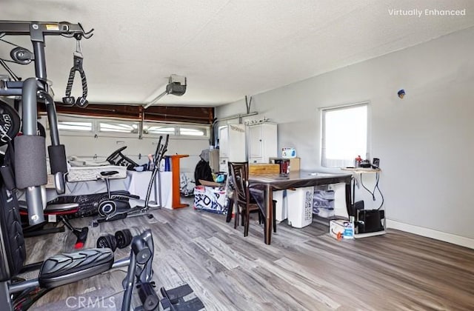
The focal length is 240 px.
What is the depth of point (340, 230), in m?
3.098
